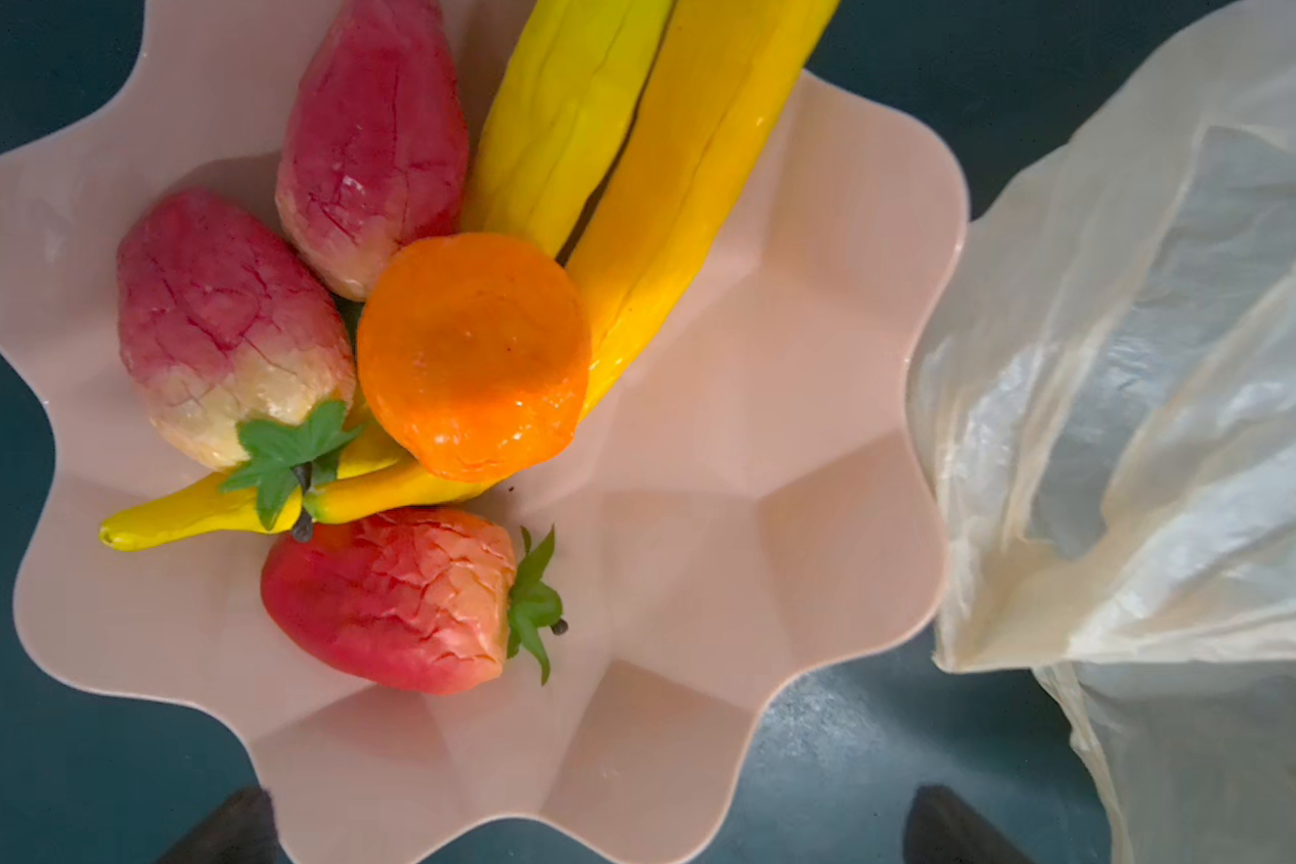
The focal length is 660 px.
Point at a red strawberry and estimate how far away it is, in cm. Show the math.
Position in the image: (396, 610)
Endpoints: (262, 600), (558, 600)
Size in the image = 558 - 262 = 296 px
Real size ≈ 8.5 cm
Distance = focal length * real size / size in the image = 660 * 8.5 / 296 = 19.0 cm
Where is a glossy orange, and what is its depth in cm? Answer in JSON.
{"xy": [472, 356], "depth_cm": 14.8}
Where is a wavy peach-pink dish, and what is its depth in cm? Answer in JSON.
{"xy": [778, 522], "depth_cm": 20.9}
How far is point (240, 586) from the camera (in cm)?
20.4
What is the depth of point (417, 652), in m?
0.179
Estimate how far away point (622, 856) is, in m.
0.187
